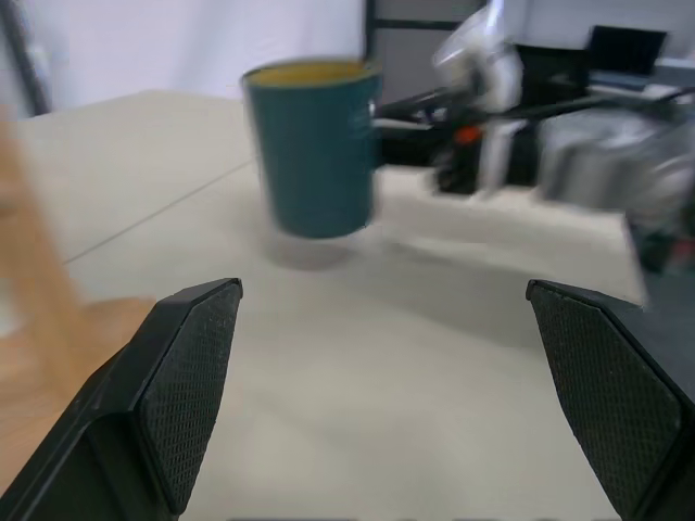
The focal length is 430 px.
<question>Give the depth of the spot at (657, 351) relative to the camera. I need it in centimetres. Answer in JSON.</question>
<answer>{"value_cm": 6.3}</answer>
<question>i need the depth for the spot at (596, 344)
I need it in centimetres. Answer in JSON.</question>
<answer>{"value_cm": 7.5}</answer>
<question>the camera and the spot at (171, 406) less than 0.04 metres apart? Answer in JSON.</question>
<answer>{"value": false}</answer>
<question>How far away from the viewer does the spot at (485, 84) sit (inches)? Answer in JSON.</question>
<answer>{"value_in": 10.1}</answer>
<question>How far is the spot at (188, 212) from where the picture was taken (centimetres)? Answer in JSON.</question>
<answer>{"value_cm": 37.9}</answer>
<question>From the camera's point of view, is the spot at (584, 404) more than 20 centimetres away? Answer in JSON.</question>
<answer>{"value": false}</answer>
